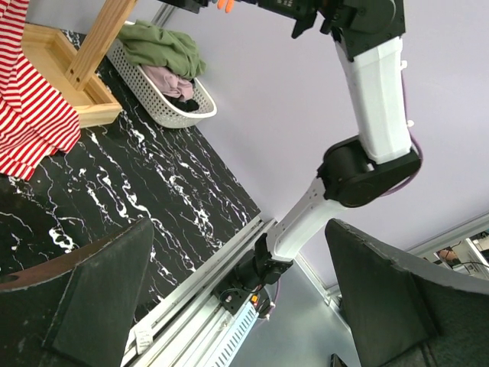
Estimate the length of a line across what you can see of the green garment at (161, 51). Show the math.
Real size ≈ 8.9 cm
Endpoints: (158, 65), (167, 31)
Apparent size = √((167 − 158)² + (65 − 31)²) = 35 px
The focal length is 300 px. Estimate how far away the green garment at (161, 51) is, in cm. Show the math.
Distance = focal length × real size ÷ apparent size = 300 × 8.9 ÷ 35 = 76.3 cm
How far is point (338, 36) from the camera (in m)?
0.304
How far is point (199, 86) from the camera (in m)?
0.956
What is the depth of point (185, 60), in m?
0.788
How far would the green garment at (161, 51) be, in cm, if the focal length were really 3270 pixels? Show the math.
Distance = focal length × real size ÷ apparent size = 3270 × 8.9 ÷ 35 = 831.5 cm
